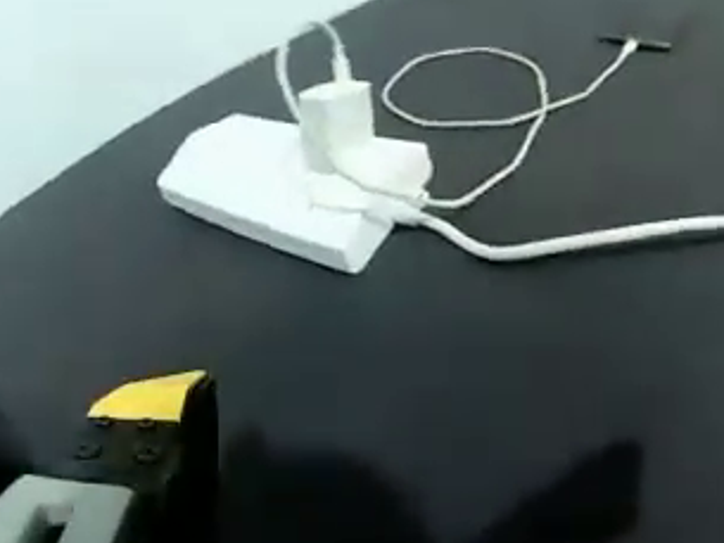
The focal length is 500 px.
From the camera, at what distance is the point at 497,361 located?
0.765 feet

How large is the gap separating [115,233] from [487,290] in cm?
31.9

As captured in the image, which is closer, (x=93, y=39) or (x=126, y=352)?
(x=126, y=352)

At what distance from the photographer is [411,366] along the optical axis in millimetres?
247

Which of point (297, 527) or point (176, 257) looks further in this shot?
point (176, 257)

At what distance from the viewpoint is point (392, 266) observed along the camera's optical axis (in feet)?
0.97

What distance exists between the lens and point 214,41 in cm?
56.4

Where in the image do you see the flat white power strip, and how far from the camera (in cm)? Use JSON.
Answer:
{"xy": [264, 197], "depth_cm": 32.6}

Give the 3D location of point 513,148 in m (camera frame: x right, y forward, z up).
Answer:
(0.107, 0.336, 0.087)

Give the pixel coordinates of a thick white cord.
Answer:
(680,228)

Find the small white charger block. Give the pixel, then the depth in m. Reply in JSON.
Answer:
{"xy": [335, 119], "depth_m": 0.292}

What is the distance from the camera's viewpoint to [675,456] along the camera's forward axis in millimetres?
172

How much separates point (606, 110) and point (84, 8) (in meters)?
0.55

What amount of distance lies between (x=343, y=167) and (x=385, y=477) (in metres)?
0.19

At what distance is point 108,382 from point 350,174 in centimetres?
21.2

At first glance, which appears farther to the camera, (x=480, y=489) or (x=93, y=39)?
(x=93, y=39)

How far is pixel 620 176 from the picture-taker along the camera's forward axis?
0.942 feet

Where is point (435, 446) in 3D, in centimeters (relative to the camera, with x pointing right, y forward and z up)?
(2.9, 21.5, -7.9)

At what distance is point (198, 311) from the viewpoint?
1.031ft

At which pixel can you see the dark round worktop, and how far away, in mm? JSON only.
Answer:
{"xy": [445, 423], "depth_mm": 221}

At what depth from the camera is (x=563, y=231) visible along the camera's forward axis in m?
0.27
